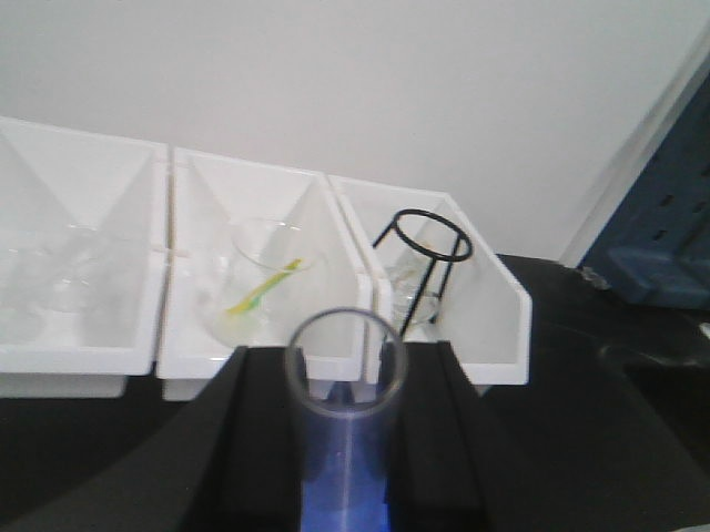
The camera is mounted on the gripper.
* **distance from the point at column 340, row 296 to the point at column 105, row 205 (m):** 0.248
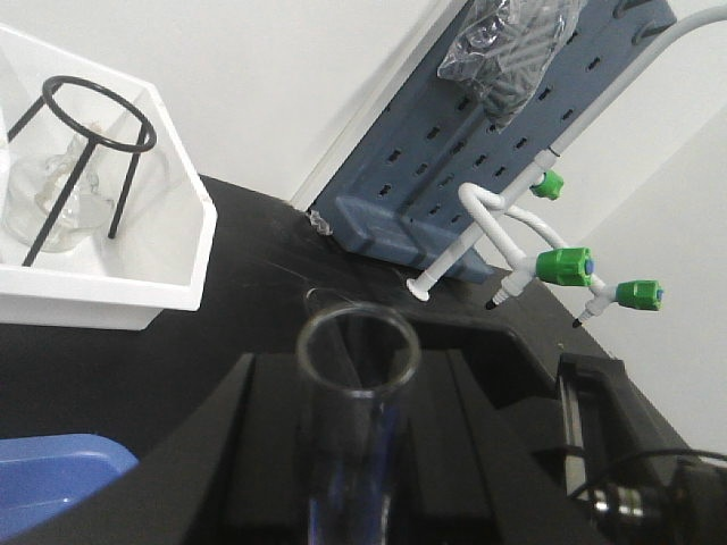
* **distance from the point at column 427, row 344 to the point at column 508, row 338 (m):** 0.255
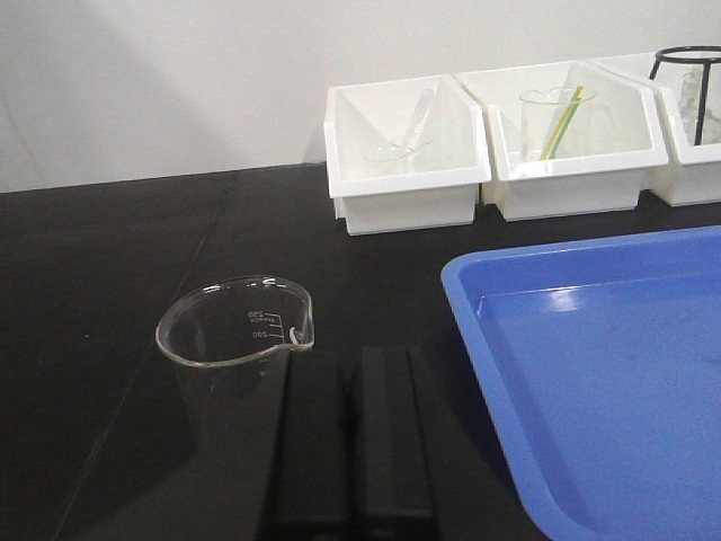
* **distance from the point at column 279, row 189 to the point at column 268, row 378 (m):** 0.625
